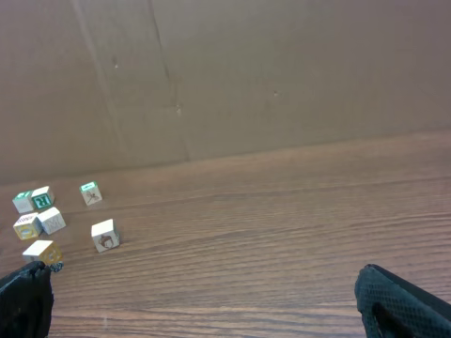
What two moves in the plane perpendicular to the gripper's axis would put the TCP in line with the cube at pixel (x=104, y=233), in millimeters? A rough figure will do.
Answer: 148 millimetres left; 183 millimetres down.
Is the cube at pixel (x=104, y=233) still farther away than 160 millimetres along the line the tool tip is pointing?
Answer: Yep.
